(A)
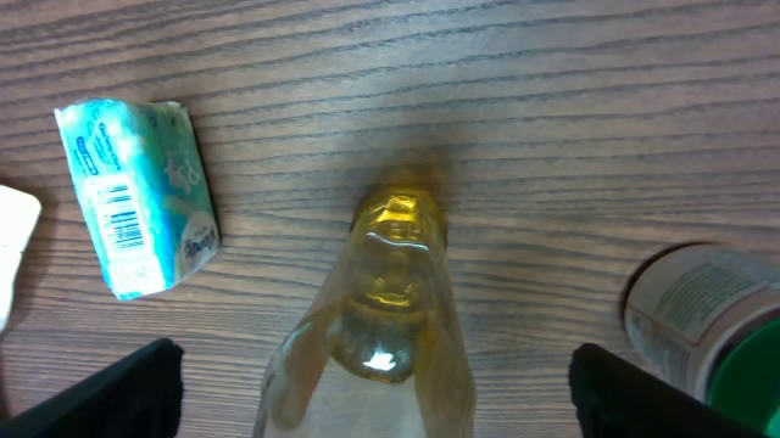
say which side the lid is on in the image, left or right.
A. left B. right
B

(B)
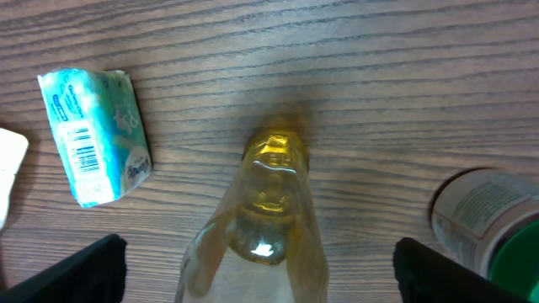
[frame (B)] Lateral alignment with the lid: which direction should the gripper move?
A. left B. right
B

